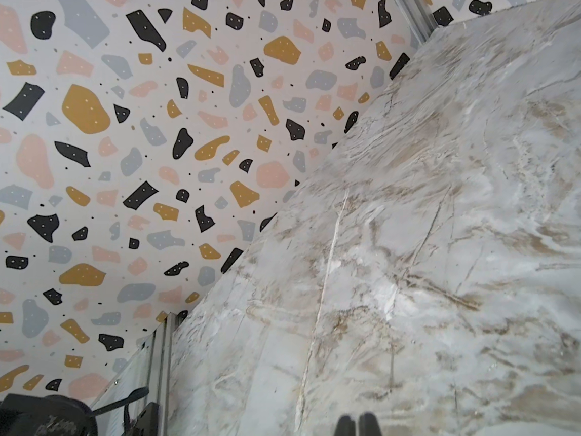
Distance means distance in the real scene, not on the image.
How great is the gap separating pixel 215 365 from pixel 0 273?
1.334ft

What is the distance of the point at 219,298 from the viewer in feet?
1.913

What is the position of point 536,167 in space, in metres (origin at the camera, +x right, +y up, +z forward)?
(0.206, 0.041, 0.254)

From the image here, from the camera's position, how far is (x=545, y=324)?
0.582 feet

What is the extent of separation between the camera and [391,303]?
0.286 metres

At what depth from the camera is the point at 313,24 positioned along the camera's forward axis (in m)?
0.640

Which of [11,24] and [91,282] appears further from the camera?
[91,282]

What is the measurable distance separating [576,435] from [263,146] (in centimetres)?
60.9

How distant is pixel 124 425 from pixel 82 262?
282 millimetres

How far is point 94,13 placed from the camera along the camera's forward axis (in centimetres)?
58.1

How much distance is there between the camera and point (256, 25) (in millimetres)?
623

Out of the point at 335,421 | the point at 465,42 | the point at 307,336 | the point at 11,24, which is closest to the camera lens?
the point at 335,421

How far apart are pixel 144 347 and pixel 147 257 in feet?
0.538

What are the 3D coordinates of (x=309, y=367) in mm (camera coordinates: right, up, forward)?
(20, -132, 315)

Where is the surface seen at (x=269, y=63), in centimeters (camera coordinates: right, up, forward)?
(-2.9, 25.6, 64.1)

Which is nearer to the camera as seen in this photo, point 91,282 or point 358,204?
point 358,204

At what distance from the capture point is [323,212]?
1.623 feet

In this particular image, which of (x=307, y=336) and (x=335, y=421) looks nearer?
(x=335, y=421)

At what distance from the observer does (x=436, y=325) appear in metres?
0.237

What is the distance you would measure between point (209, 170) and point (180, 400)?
36.0 cm

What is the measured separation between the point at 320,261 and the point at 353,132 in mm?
274

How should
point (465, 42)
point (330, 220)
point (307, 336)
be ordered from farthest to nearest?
1. point (465, 42)
2. point (330, 220)
3. point (307, 336)

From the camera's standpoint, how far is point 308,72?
658 mm
